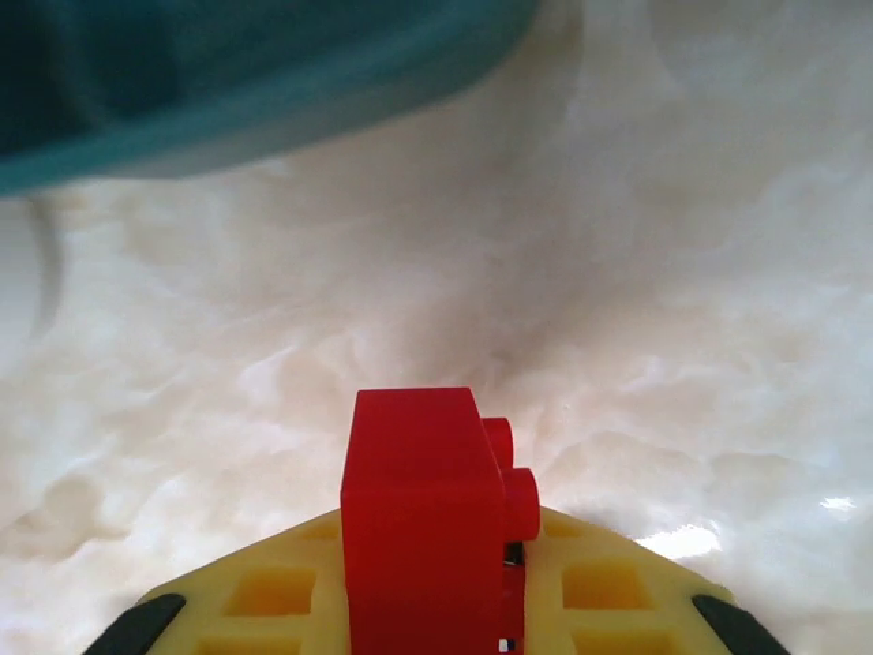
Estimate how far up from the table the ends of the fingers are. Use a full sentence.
The tool tip's height over the table is 0.061m.

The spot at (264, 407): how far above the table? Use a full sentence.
Measured up from the table, the spot at (264, 407) is at 0.000m.

